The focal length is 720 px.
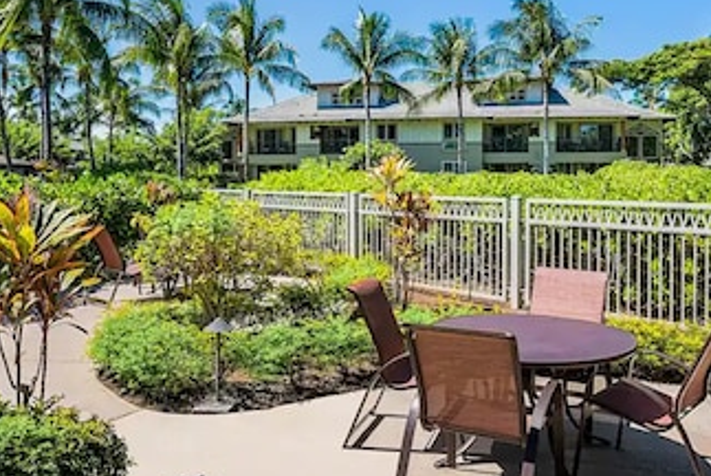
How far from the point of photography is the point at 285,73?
38.3 metres

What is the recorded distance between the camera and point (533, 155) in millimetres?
40017

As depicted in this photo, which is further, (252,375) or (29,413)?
(252,375)

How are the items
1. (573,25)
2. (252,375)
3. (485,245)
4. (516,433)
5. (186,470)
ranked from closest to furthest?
(516,433) → (186,470) → (252,375) → (485,245) → (573,25)

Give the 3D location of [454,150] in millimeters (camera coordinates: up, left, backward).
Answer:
(5032, -5785, -40878)

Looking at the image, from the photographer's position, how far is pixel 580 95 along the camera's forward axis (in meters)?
41.2

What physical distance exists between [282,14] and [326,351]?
3365 centimetres

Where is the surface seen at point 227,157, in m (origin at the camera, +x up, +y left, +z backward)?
(5.49, 8.41, -49.84)

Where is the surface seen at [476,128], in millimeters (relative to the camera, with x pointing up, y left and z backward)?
(6247, -6986, -40385)

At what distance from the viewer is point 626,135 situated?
131ft

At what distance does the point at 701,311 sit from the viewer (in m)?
6.91

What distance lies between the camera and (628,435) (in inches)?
186

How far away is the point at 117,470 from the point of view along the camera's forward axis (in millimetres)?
3592

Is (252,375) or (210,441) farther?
(252,375)

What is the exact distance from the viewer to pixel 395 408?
5510 mm

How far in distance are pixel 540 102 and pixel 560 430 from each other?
38245 millimetres

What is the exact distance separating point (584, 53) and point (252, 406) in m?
36.1

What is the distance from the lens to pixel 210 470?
4445 millimetres

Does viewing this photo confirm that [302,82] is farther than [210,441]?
Yes

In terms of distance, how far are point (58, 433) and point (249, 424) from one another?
6.42 feet

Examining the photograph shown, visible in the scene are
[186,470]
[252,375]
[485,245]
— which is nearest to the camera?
[186,470]

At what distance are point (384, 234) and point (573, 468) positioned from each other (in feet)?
22.1

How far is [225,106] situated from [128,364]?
169ft
